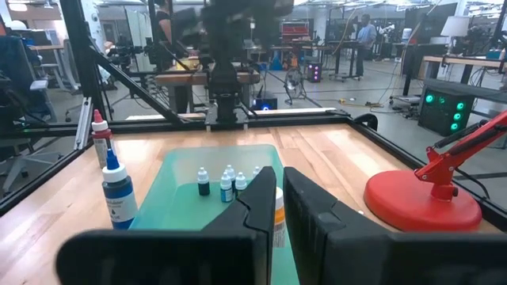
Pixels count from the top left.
If this photo were rotated 180 degrees, which side of the red lamp would the tall blue bottle located at x=116, y=184 be on: left or right?
[A] right
[B] left
[A] right
Pulling the red lamp to centre it in the picture: is the leading edge its left or right side?
[A] right
[B] left
[B] left
Which word, right or left, makes 'the tall blue bottle located at x=116, y=184 is not to the ___ of the gripper' true from the camera's view?
[A] left
[B] right
[B] right
